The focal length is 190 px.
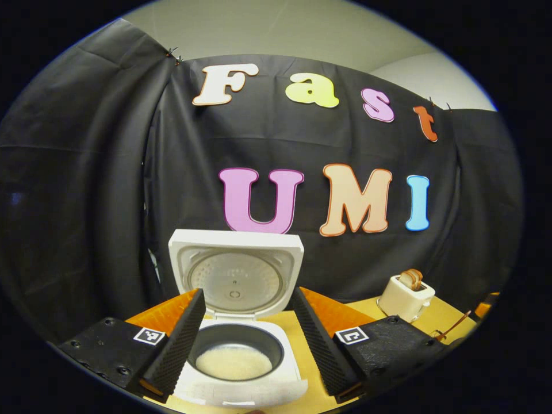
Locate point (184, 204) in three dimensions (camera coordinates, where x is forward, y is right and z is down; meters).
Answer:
(0.612, -0.331, -0.012)

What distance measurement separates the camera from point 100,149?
1.090 ft

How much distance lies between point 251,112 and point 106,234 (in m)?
0.727

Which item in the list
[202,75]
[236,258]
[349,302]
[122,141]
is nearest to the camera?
[236,258]

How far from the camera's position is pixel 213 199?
2.172ft

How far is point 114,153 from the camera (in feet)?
1.291

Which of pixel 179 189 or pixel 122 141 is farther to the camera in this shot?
pixel 179 189

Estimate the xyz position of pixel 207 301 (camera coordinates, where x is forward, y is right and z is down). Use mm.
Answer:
(333, -142, 236)

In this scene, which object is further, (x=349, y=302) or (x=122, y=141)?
(x=349, y=302)

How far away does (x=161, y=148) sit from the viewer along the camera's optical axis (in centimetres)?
54.3

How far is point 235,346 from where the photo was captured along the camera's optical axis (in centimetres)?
34.3

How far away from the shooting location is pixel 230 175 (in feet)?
2.162

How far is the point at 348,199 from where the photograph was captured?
26.91 inches

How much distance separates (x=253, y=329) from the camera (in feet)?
1.102

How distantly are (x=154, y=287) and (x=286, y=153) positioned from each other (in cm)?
81.5

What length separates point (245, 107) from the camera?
62.8 cm

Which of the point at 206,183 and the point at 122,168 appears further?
the point at 206,183

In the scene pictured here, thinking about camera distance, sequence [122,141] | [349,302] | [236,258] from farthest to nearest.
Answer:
[349,302]
[122,141]
[236,258]

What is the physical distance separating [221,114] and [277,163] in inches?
12.74

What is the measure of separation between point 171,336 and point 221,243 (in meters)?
0.218

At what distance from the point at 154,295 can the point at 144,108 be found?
0.870 metres

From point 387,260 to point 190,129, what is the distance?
3.580ft

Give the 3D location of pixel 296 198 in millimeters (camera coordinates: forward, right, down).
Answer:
(672, 78, -35)
